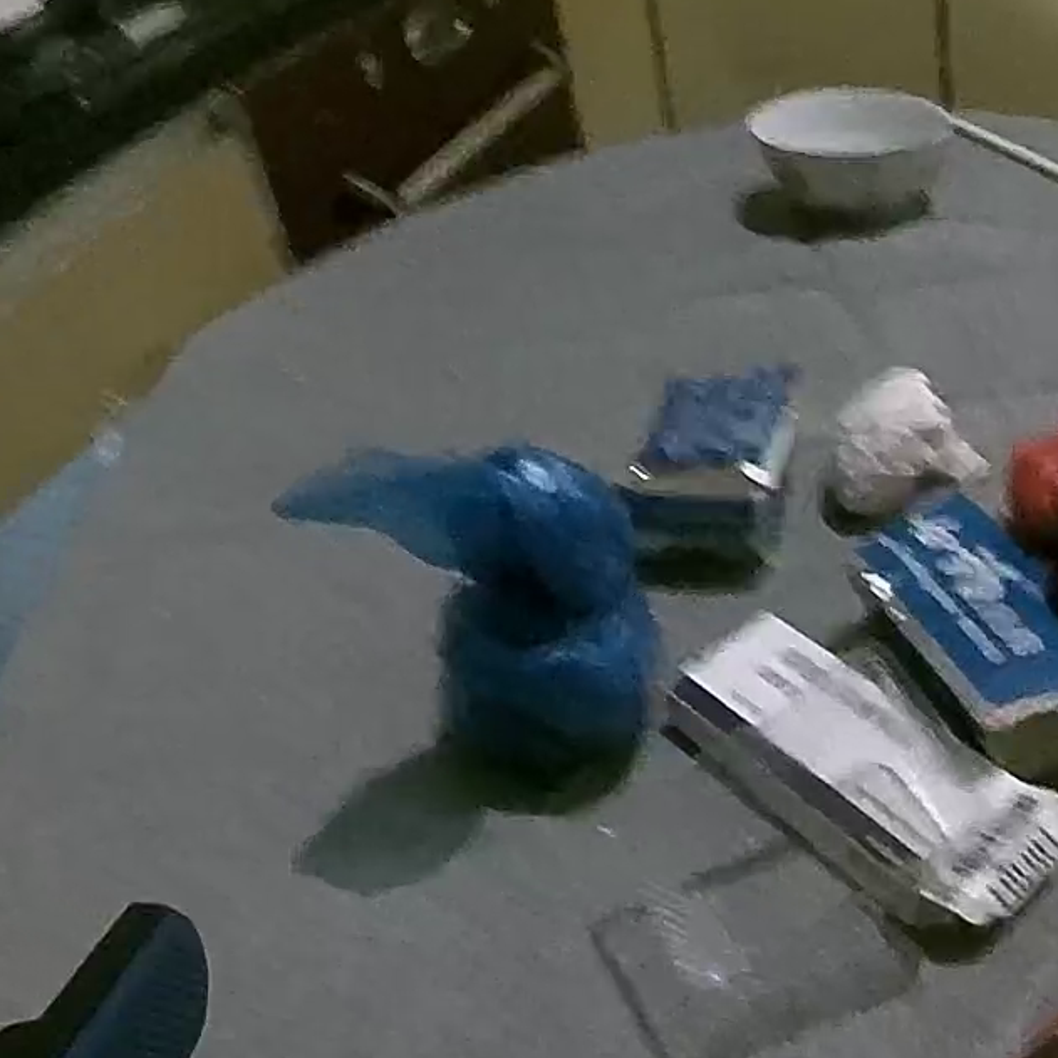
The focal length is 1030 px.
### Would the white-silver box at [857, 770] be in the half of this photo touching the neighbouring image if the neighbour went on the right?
Yes.

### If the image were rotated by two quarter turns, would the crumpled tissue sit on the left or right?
Left.

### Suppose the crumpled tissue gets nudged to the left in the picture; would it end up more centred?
Yes.

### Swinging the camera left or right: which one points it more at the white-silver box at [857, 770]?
Right.

